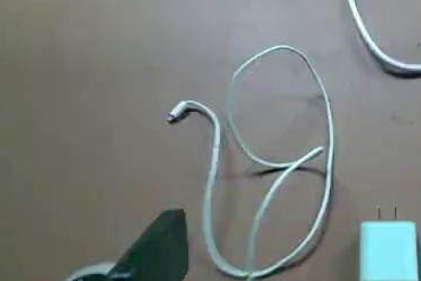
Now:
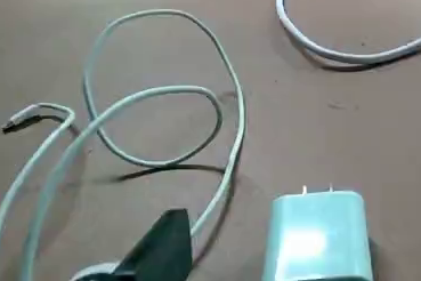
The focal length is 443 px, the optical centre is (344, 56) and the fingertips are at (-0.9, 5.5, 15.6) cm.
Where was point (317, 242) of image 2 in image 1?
[388, 258]
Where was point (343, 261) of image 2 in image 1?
[403, 270]
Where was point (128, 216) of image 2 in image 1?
[271, 207]
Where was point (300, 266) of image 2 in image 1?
[378, 273]
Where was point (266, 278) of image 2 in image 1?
[361, 278]
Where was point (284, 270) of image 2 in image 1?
[370, 275]
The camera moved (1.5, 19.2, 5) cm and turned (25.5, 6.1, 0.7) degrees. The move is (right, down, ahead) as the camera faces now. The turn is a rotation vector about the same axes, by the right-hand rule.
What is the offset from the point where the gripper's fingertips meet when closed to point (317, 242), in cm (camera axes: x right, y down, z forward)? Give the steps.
In image 1: (388, 258)
Lens distortion: small
With the camera's turn undone = (388, 258) rotated by (-25.5, -6.1, -0.7) degrees = (353, 581)
Parallax in y = 581 - 242 = 339 px
Pixels from centre = 581 - 56 = 525 px
Depth = (focal length * move down - pixels from centre * move ahead) / parallax = (443 * 19.2 - 525 * 5) / 339 = (8505.6 - 2625) / 339 = 5880.6 / 339 = 17.3 cm
Right of the camera = (x - centre x) * depth / focal length = (317 - 344) * 17.3 / 443 = -1.1 cm
Down from the camera = (y - centre y) * depth / focal length = (242 - 56) * 17.3 / 443 = 7.3 cm
Offset = (right, down, depth) - fingertips = (-1.1, 7.3, 17.3) - (-0.9, 5.5, 15.6) = (-0.2, 1.8, 1.7) cm
Would closing now pinch that exact spot? no
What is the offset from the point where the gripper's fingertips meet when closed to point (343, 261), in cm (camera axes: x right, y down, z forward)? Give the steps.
In image 1: (403, 270)
Lens distortion: small
With the camera's turn undone = (403, 270) rotated by (-25.5, -6.1, -0.7) degrees = (375, 602)
Parallax in y = 602 - 261 = 341 px
Pixels from centre = 602 - 56 = 546 px
Depth = (focal length * move down - pixels from centre * move ahead) / parallax = (443 * 19.2 - 546 * 5) / 341 = (8505.6 - 2730) / 341 = 5775.6 / 341 = 16.9 cm
Right of the camera = (x - centre x) * depth / focal length = (343 - 344) * 16.9 / 443 = 0.0 cm
Down from the camera = (y - centre y) * depth / focal length = (261 - 56) * 16.9 / 443 = 7.8 cm
Offset = (right, down, depth) - fingertips = (0.0, 7.8, 16.9) - (-0.9, 5.5, 15.6) = (0.9, 2.3, 1.3) cm
Would closing now pinch that exact spot? no
